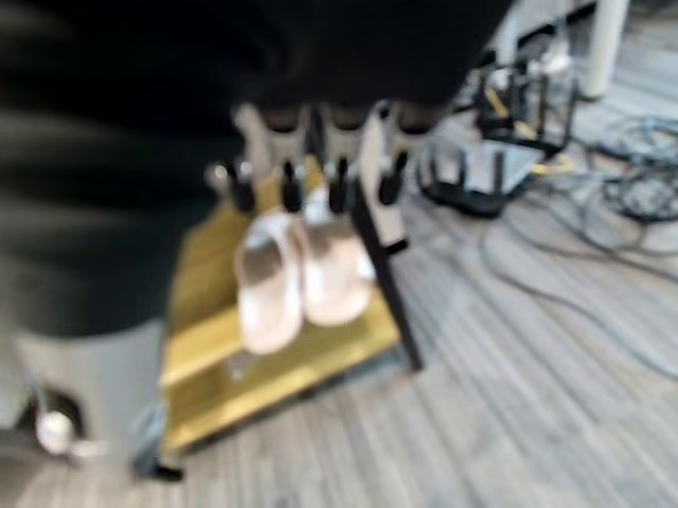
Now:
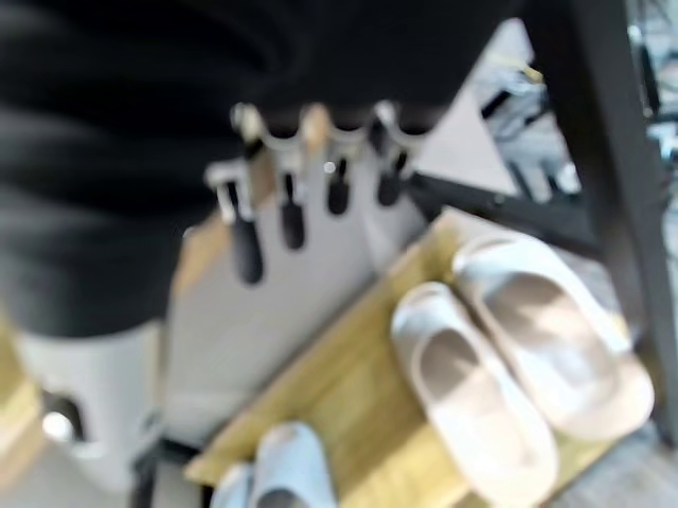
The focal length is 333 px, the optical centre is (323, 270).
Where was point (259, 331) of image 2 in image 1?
hidden
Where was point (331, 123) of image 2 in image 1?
on the gripper
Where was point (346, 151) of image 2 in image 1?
on the gripper
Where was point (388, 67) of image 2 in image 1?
on the gripper
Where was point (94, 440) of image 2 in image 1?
on the gripper
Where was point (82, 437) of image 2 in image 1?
on the gripper
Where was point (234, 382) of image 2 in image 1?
hidden
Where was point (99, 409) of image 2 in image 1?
on the gripper
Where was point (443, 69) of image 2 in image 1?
on the gripper
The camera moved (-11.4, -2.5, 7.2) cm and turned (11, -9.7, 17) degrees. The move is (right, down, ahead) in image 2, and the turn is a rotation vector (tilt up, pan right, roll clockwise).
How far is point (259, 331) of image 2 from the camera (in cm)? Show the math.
Same point in image 1: hidden, so can't triangulate
Estimated depth ≈ 53.7 cm
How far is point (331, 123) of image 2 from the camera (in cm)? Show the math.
Same point in image 1: it moves with the camera, so can't triangulate
Estimated depth ≈ 11.3 cm
